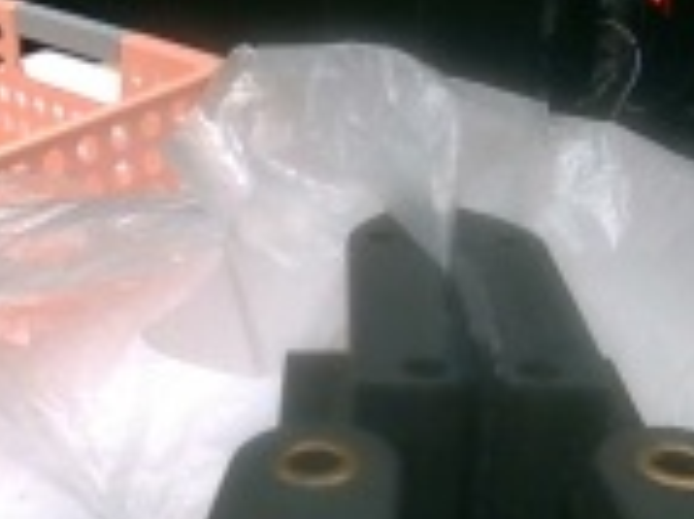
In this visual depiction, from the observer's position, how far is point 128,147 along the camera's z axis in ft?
1.313

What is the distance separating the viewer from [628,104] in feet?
6.517

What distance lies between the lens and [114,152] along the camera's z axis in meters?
0.396

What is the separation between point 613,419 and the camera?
79mm
